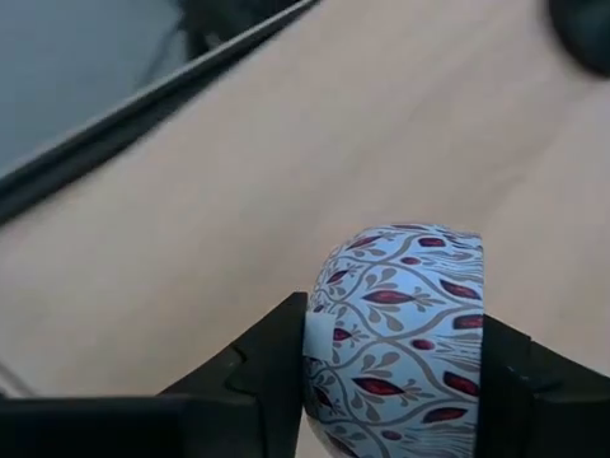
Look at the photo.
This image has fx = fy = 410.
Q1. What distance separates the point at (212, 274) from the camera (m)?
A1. Depth: 0.14 m.

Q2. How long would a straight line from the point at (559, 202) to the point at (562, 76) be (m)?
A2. Best guess: 0.07 m.

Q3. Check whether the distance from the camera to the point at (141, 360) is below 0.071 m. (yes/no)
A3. No

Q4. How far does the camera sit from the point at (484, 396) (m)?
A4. The camera is 0.07 m from the point at (484, 396).

